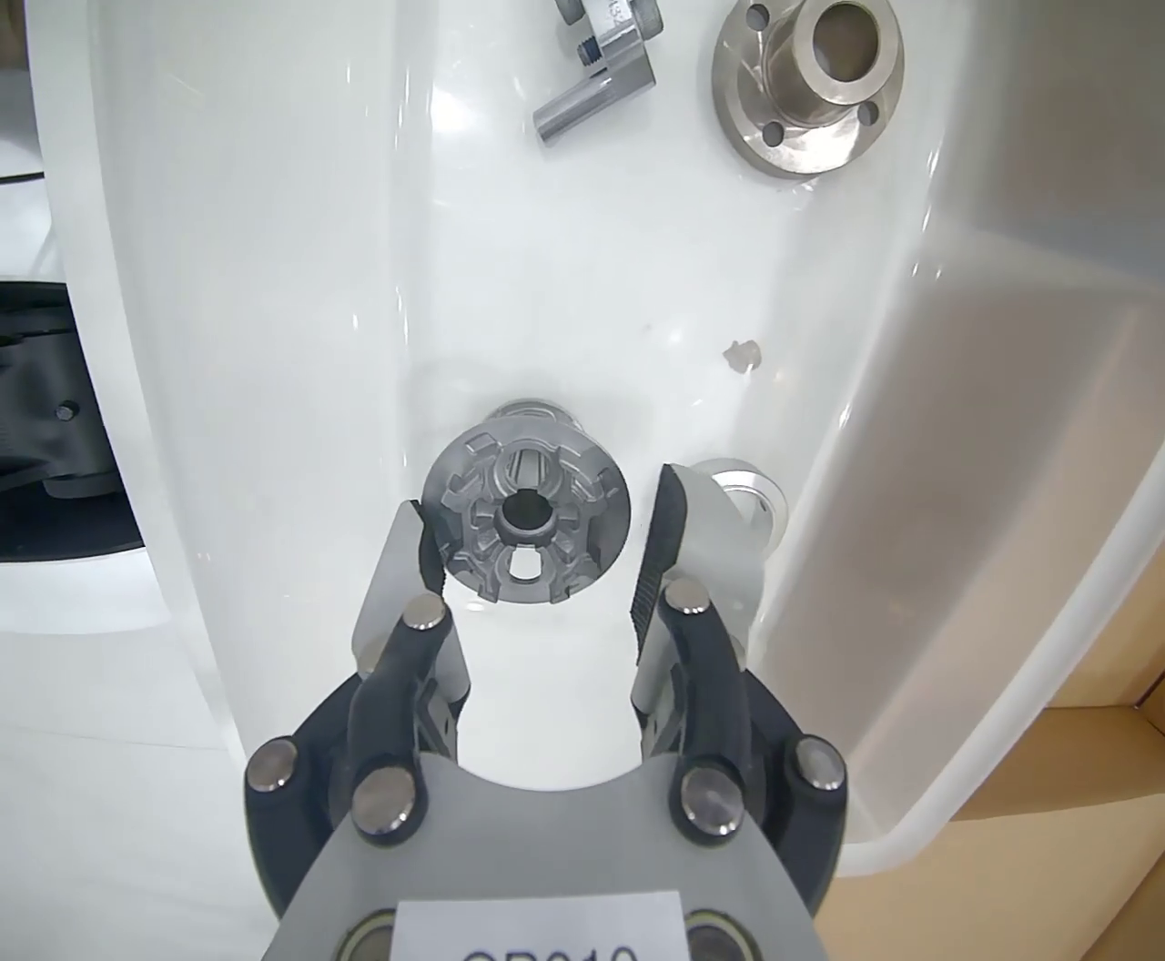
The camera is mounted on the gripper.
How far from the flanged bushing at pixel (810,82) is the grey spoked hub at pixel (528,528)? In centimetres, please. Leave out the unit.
14.6

